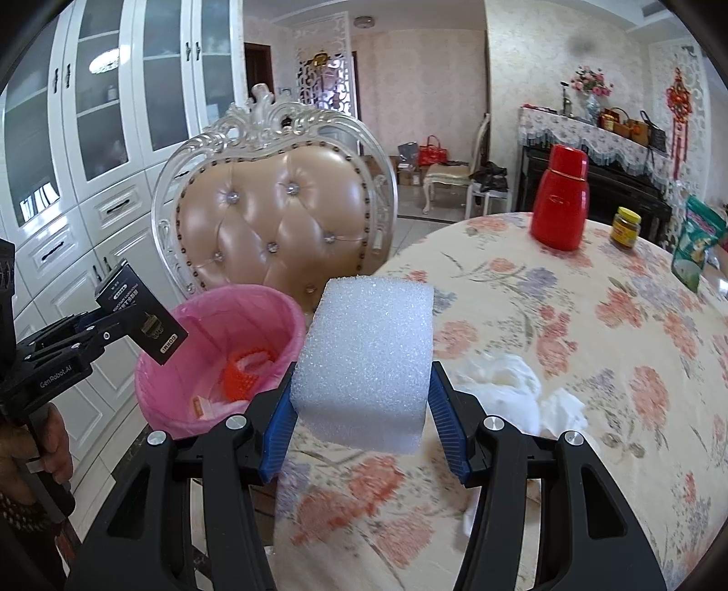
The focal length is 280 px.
Q: How much deeper does the point at (371, 87) sit in the image than the point at (319, 471)?
A: ~2959 mm
Q: Okay, the point at (201, 90) versus the point at (596, 402): which one's closer to the camera?
A: the point at (596, 402)
Q: Relative to the camera, is the point at (297, 311) nearer than the point at (315, 287)? (Y/N)
A: Y
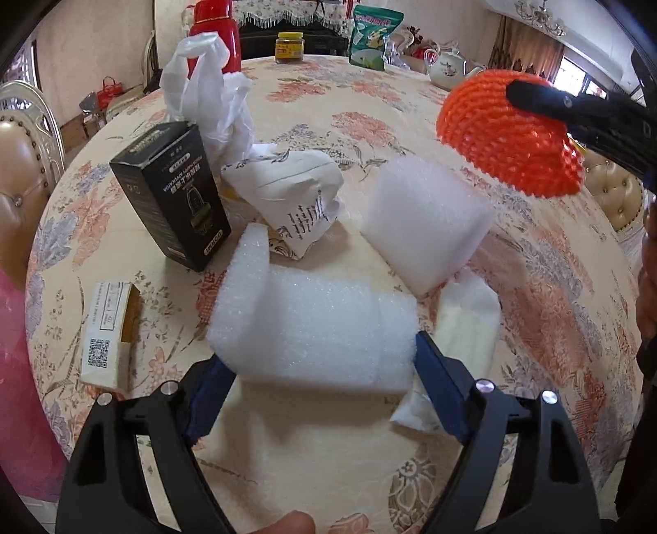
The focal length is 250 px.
Q: How much deeper does the point at (455, 75) sit in the image than the point at (263, 203)?
A: ~430 mm
Q: Okay, the point at (241, 156) versus the point at (330, 90): which one's closer to the camera?
A: the point at (241, 156)
Q: Relative to the camera, is the point at (186, 153) nearer than the point at (201, 262)? (Y/N)
A: Y
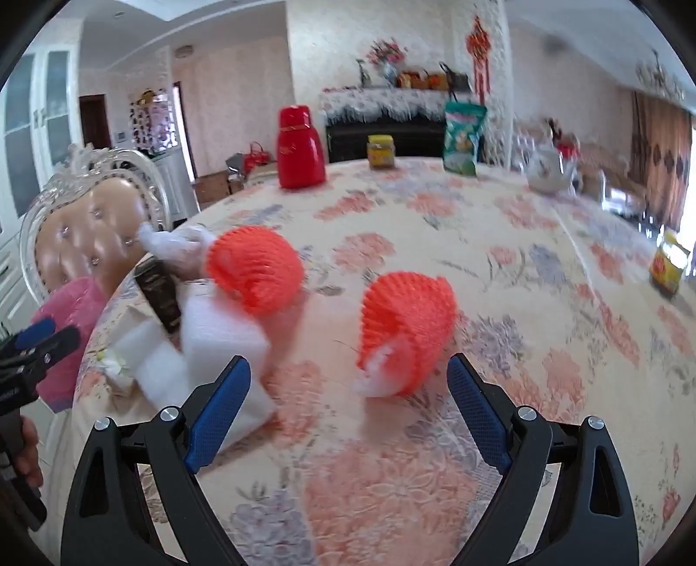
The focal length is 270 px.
Q: Okay, the point at (235, 186) versus the point at (497, 344): which one's closer to the camera?
A: the point at (497, 344)
Q: Relative to the camera, is the point at (531, 276) nearer than the point at (353, 425)? (Y/N)
A: N
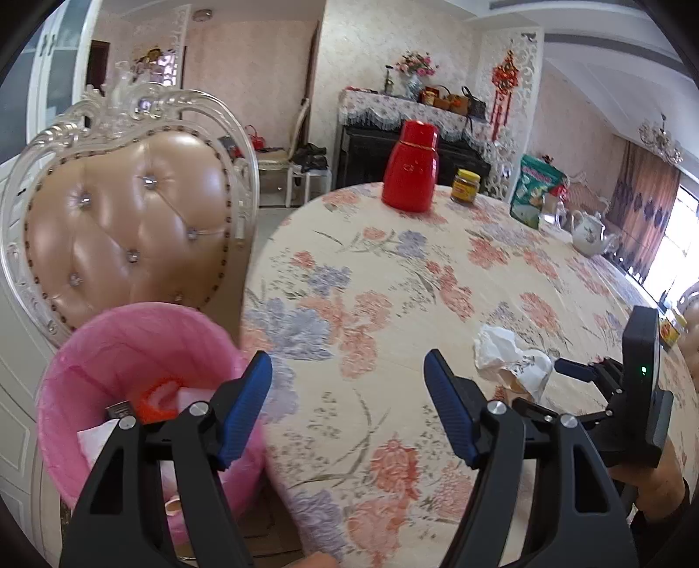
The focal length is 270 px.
Q: Okay, the point at (297, 466) versus the point at (465, 162): which one's closer to the camera?
A: the point at (297, 466)
Q: Relative to the camera, is the point at (177, 127) nearer than the point at (229, 365)? (Y/N)
A: N
